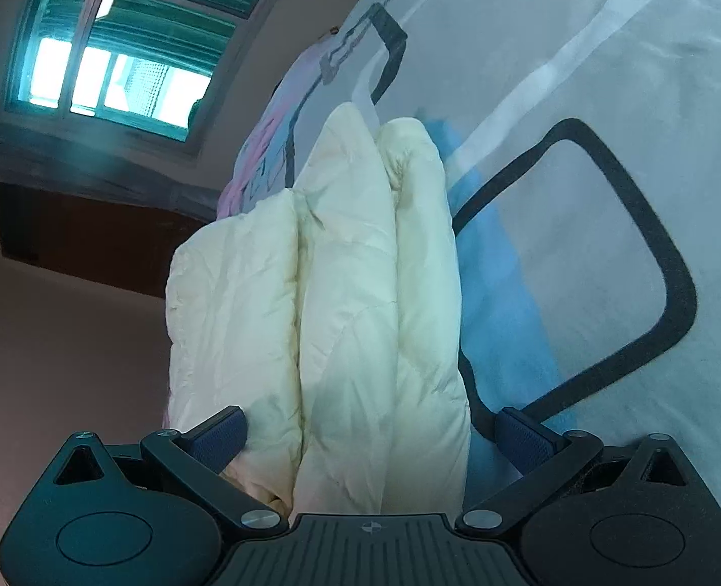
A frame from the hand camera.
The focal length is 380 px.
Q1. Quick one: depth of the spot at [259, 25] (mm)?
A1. about 1462 mm

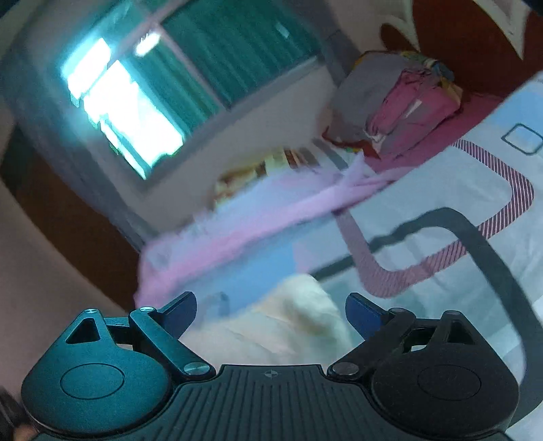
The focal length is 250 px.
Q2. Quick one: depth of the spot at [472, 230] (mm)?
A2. about 210 mm

